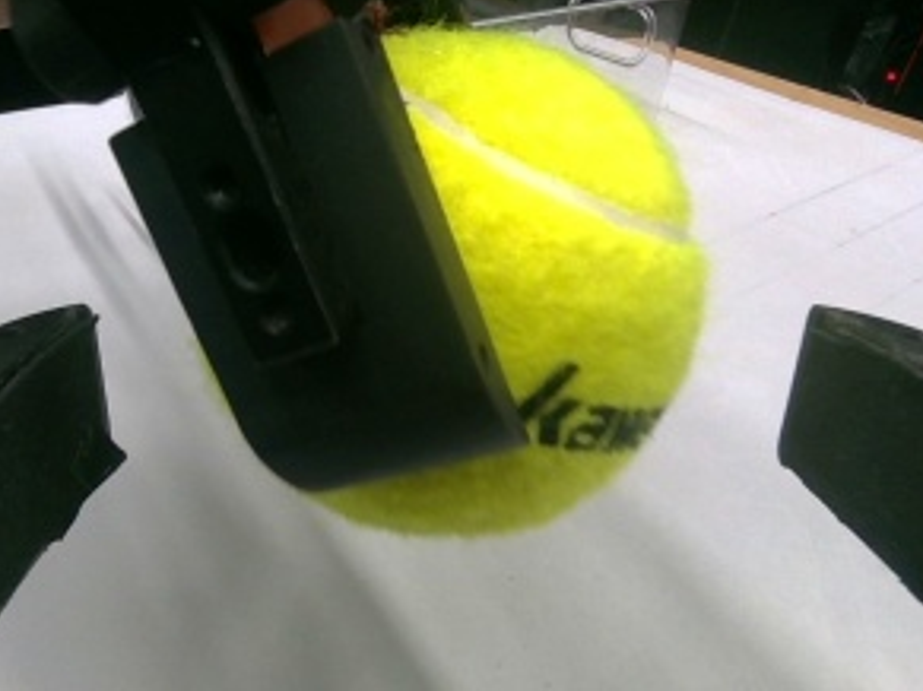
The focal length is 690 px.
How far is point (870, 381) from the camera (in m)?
0.094
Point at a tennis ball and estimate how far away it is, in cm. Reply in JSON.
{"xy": [556, 179], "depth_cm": 5.7}
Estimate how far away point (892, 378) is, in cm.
9.1
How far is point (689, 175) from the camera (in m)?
0.326
